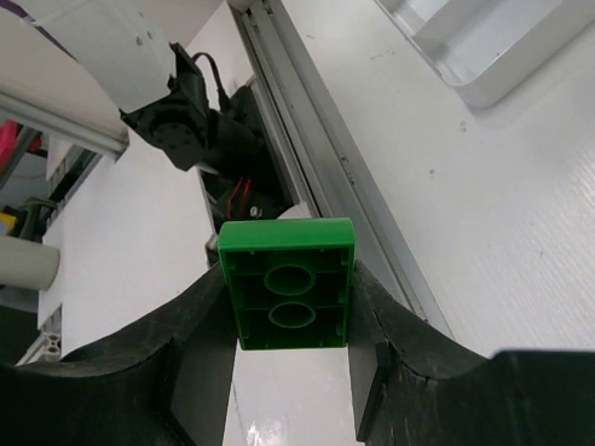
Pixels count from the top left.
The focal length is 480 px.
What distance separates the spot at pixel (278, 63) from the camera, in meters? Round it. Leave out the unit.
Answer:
0.57
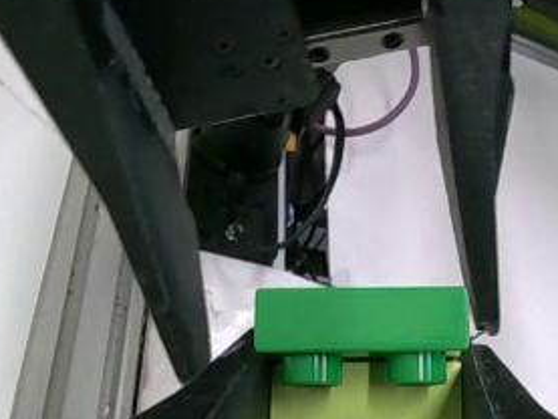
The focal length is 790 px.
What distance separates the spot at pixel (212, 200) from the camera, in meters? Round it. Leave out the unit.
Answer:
0.58
